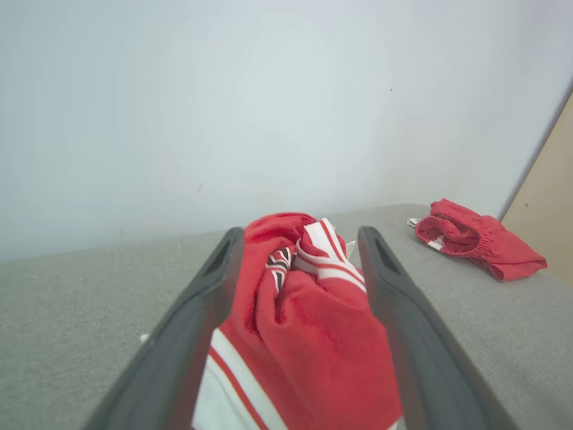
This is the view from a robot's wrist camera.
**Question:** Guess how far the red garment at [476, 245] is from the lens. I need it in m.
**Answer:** ~0.398m

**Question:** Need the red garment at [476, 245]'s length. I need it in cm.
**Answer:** ~18.7cm

